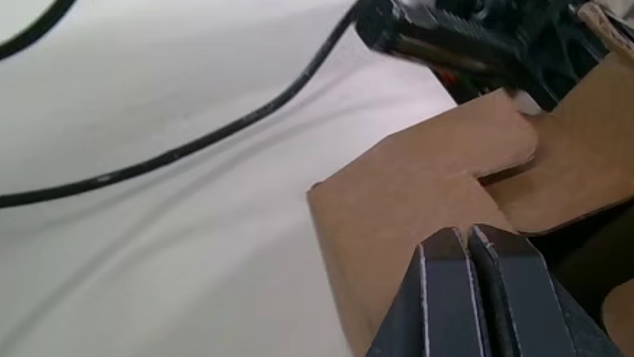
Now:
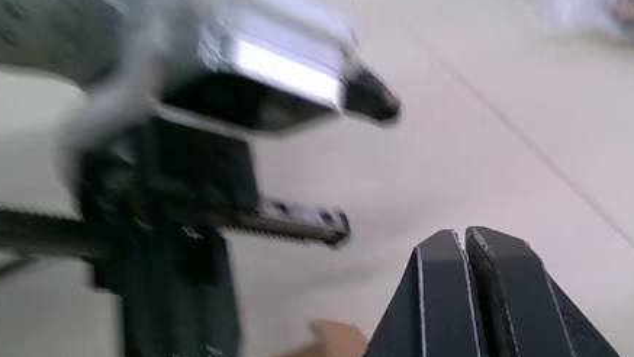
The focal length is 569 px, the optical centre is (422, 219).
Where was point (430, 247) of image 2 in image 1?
on the gripper
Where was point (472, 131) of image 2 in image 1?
out of view
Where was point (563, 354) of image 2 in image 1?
on the gripper
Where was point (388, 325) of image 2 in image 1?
on the gripper
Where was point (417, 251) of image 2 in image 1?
on the gripper
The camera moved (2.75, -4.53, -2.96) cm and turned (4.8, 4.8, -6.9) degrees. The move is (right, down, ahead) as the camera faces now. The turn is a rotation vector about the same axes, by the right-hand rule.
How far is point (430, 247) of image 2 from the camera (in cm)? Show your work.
Match in image 1: it moves with the camera, so can't triangulate
Estimated depth ≈ 8.2 cm
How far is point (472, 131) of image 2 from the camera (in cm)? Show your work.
Match in image 1: out of view, so can't triangulate
Estimated depth ≈ 36.4 cm
